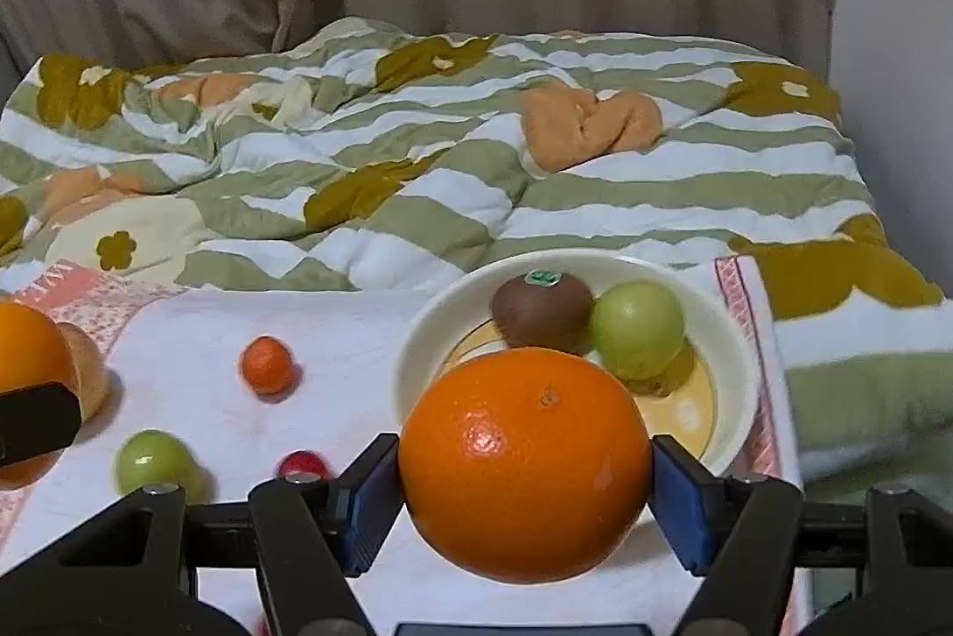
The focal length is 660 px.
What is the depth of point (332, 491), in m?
0.106
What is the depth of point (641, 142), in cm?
92.5
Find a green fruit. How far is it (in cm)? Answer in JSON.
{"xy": [637, 328], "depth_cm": 34.9}
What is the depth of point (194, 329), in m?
0.442
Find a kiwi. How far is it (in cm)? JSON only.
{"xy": [540, 311], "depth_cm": 37.3}
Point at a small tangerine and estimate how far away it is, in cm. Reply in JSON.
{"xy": [268, 363], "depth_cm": 38.0}
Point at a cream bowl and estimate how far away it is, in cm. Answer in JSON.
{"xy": [722, 385], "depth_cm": 35.5}
